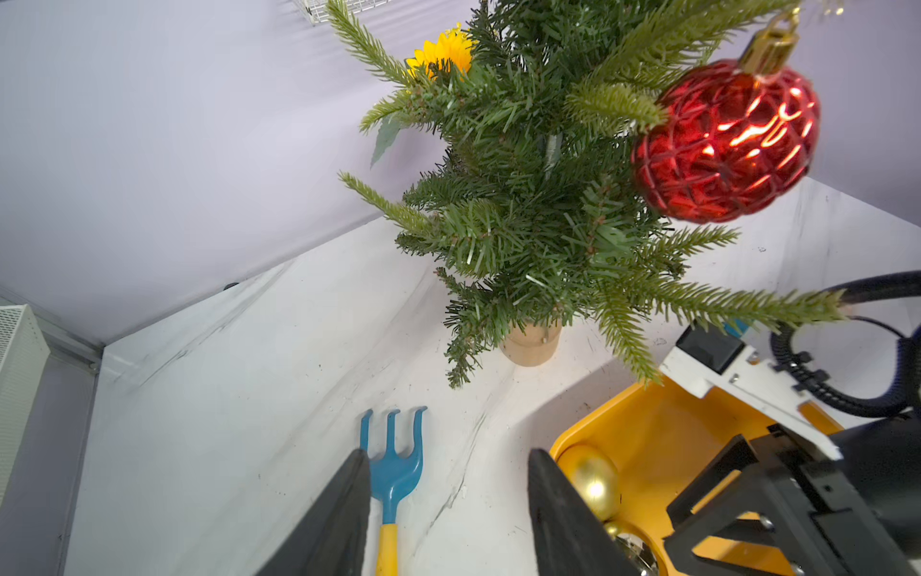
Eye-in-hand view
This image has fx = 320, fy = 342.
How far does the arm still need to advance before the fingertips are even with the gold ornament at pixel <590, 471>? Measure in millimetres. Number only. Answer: 124
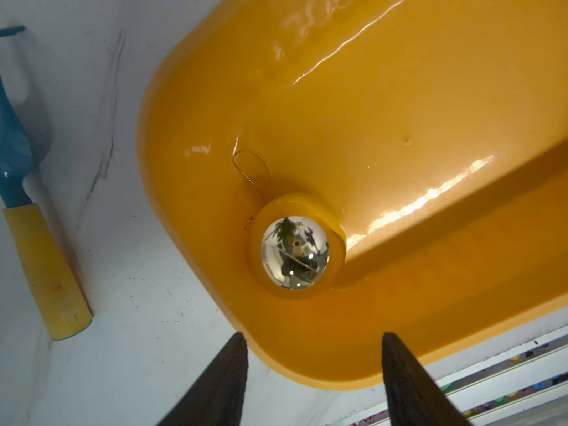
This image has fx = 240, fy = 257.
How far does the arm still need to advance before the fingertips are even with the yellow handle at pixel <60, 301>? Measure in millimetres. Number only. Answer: 72
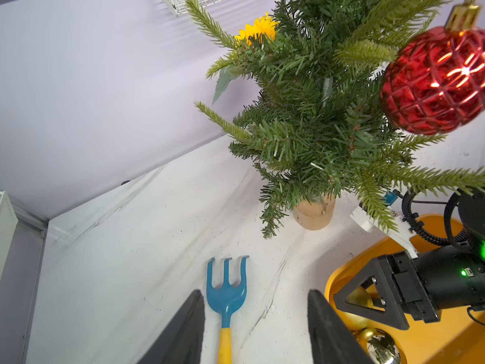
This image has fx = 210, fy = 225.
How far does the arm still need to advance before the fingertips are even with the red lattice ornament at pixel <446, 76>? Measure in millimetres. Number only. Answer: 62
